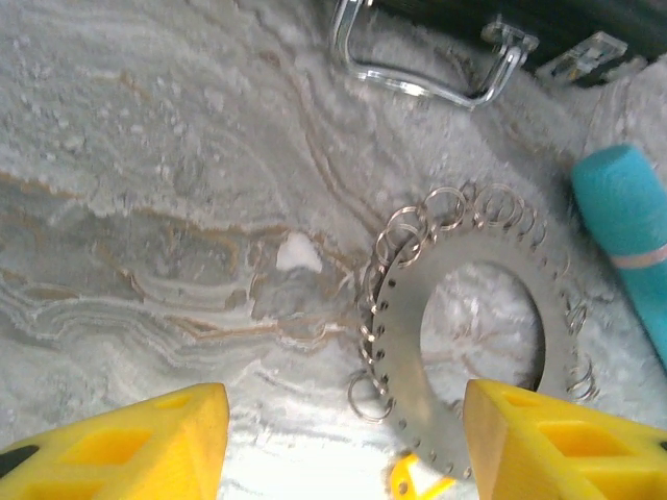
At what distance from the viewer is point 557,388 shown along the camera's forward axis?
0.24 meters

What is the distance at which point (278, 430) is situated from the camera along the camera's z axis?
0.17m

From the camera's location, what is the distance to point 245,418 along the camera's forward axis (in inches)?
6.58

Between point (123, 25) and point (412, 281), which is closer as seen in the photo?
point (123, 25)

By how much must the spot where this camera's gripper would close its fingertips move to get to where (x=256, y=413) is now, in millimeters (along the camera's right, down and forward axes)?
(-35, 32, 76)

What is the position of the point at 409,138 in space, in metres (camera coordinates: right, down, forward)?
(0.037, -0.060, 0.217)

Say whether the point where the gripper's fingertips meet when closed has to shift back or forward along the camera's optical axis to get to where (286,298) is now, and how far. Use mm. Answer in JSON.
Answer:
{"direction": "forward", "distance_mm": 87}

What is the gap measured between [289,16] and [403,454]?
0.716ft

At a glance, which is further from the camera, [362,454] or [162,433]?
[362,454]

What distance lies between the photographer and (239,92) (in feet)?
0.59

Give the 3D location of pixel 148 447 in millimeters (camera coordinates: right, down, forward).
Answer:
(-30, 31, 64)

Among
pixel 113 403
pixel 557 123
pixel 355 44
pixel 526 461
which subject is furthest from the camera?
pixel 557 123

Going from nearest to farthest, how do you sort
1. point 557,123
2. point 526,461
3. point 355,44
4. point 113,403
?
point 526,461, point 113,403, point 355,44, point 557,123

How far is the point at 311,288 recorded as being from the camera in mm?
185

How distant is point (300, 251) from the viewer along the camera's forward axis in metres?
0.18

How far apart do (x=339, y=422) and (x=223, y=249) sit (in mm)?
93

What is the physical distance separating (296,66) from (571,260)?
207 millimetres

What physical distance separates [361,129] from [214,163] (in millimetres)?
75

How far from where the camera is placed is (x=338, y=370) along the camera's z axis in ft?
0.61

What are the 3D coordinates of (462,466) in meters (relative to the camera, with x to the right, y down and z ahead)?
(0.064, 0.112, 0.211)

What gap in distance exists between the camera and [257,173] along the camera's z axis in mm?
180

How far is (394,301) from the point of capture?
203 millimetres

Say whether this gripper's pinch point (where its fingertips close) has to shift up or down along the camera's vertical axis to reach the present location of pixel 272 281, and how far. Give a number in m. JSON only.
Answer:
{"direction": "up", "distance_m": 0.021}

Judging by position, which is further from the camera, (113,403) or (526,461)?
(113,403)

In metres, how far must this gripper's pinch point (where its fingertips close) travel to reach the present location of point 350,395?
0.10

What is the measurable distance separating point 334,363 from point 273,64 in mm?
140
